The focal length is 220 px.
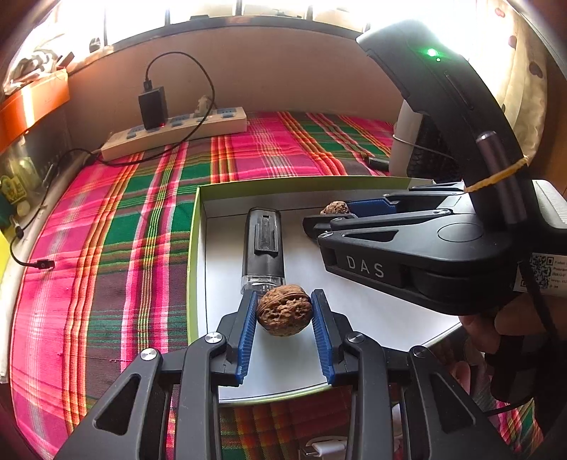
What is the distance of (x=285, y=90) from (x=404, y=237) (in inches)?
17.05

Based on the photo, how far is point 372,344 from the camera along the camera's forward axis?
7.1cm

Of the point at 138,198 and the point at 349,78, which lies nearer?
the point at 138,198

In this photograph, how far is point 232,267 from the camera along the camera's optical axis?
0.494ft

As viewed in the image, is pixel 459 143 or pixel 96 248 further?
pixel 96 248

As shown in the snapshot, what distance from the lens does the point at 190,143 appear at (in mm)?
283

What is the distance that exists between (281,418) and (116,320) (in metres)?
0.127

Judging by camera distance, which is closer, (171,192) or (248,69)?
(171,192)

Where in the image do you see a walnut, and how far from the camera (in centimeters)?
[284, 314], 10.1 centimeters

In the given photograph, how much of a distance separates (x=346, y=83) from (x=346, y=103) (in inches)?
1.99

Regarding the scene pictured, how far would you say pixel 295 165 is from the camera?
0.248 metres

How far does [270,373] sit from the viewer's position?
0.349 ft

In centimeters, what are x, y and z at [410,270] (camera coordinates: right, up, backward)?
(4.1, -1.0, -6.1)

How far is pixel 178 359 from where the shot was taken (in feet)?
0.218

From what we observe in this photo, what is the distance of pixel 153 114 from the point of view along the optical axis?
0.844ft

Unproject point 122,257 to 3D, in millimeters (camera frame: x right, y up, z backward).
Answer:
(-135, -14, -148)

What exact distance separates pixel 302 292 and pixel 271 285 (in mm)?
21

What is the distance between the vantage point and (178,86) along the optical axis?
0.303 metres
